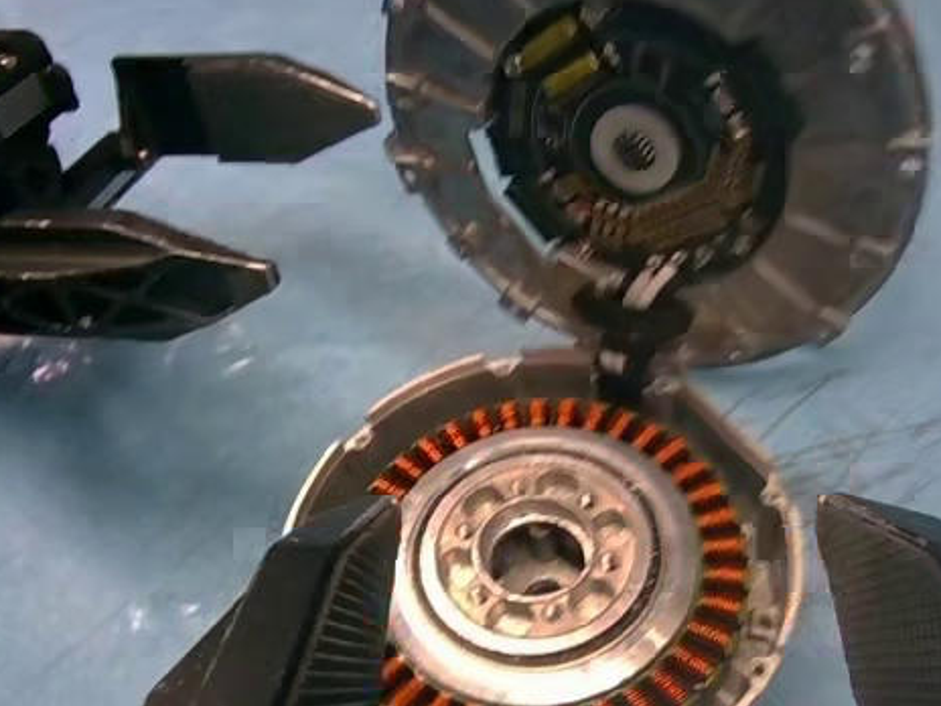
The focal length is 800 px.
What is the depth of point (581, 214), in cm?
15.4
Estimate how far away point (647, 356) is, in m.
0.17
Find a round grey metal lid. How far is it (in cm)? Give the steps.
Pixel: (613, 110)
Edges: (390, 154), (927, 154)
Size in the image = 927 - 390 = 537 px
Physical size ≈ 9.4 cm
Depth = focal length * physical size / size in the image = 800 * 9.4 / 537 = 14.0 cm
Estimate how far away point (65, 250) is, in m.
0.16
